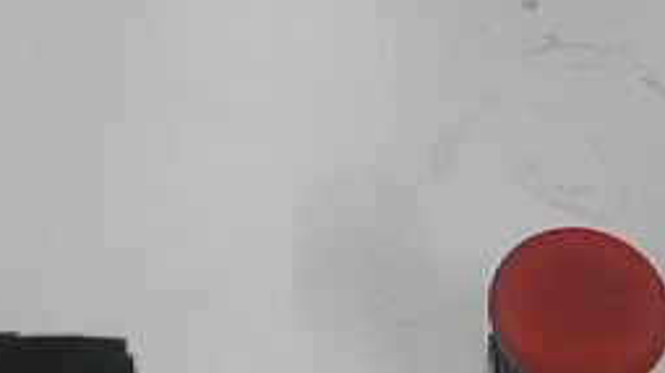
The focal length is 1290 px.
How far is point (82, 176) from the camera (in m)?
0.382
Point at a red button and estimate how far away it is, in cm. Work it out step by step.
Location: (577, 303)
Endpoints: (522, 369), (637, 254)
Apparent size = sqrt((637 - 522)^2 + (369 - 254)^2) = 163 px
Real size ≈ 3.6 cm
Depth = focal length * real size / apparent size = 1290 * 3.6 / 163 = 28.5 cm
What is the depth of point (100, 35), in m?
0.413
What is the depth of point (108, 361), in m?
0.105
